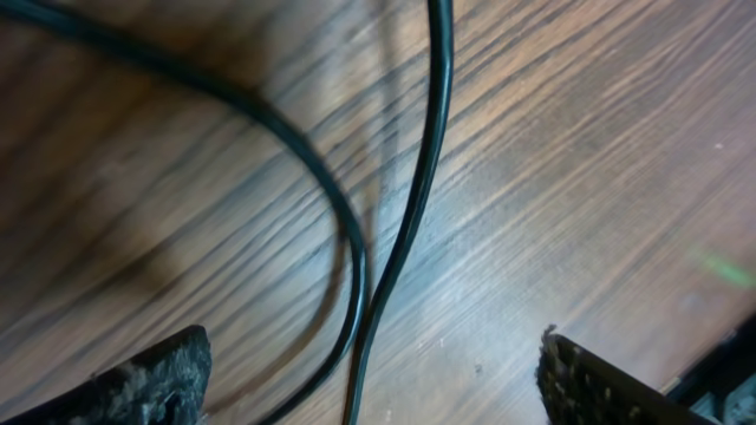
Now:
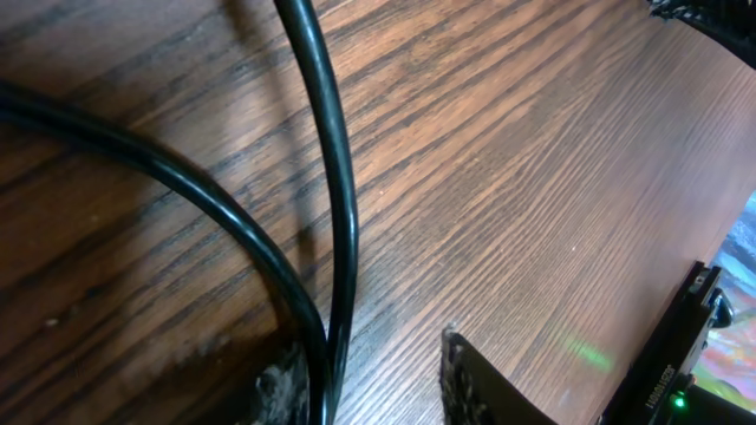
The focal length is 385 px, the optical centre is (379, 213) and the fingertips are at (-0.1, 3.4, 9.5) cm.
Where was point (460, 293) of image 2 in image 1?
[585, 177]
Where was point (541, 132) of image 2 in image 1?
[693, 18]
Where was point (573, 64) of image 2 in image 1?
out of view
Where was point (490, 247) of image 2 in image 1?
[620, 137]
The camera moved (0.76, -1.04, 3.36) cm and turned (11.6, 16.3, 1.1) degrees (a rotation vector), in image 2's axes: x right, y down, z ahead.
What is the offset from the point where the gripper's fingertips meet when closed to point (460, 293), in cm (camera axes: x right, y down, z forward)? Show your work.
Same point in image 1: (585, 177)
Lens distortion: small
With the camera's turn undone = (585, 177) rotated by (-11.6, -16.3, -1.1) degrees = (460, 253)
Parallax in y = 253 − 293 = -40 px
Pixels from centre = 253 − 213 = 40 px
Depth = (focal length × move down − pixels from centre × move ahead) / parallax = (385 × (-1.04) − 40 × 3.36) / (-40) = (-400.4 − 134.4) / (-40) = -534.8 / (-40) = 13.4 cm
Right of the camera = (x − centre x) × depth / focal length = (460 − 379) × 13.4 / 385 = 2.8 cm
Down from the camera = (y − centre y) × depth / focal length = (293 − 213) × 13.4 / 385 = 2.8 cm
From the fingertips = (right, down, depth) − fingertips = (2.8, 2.8, 13.4) − (-0.1, 3.4, 9.5) = (2.9, -0.6, 3.9) cm
Would closing now pinch that exact spot? no
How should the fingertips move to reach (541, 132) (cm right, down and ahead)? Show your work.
Same point in image 1: (693, 18)
Lens distortion: small, but there's too little parallax to triangulate reliably
Estimated depth ≈ 13.7 cm
Right of the camera = (x − centre x) × depth / focal length = (541 − 379) × 13.7 / 385 = 5.8 cm
Down from the camera = (y − centre y) × depth / focal length = (132 − 213) × 13.7 / 385 = -2.9 cm
From the fingertips = (right, down, depth) − fingertips = (5.8, -2.9, 13.7) − (-0.1, 3.4, 9.5) = (5.9, -6.3, 4.2) cm
Would closing now pinch that exact spot? no
